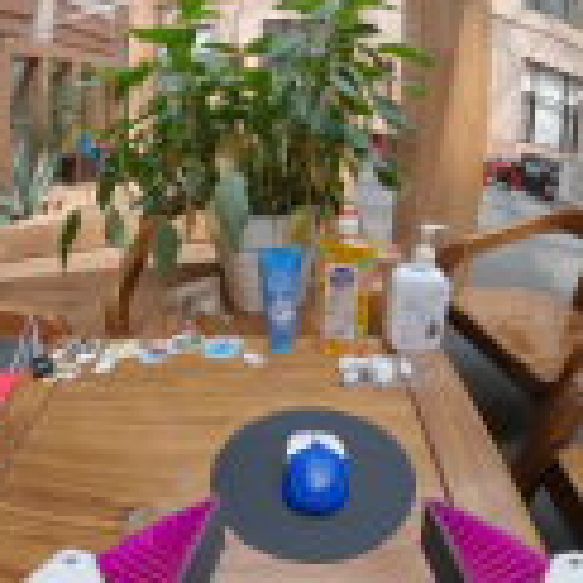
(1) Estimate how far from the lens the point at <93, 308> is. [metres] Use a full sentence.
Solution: The distance from the camera to the point at <93, 308> is 1.653 m.
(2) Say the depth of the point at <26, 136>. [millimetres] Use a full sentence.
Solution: In this image, the depth of the point at <26, 136> is roughly 4680 mm.
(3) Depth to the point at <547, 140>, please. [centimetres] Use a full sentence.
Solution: The distance between the lens and the point at <547, 140> is 581.4 cm.
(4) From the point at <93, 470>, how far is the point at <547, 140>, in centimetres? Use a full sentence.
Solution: The segment joining the point at <93, 470> and the point at <547, 140> has a length of 760.7 cm.
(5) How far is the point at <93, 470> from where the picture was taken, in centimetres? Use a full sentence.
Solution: The camera sees the point at <93, 470> at a depth of 40.0 cm.
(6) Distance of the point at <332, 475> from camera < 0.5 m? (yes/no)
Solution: Yes.
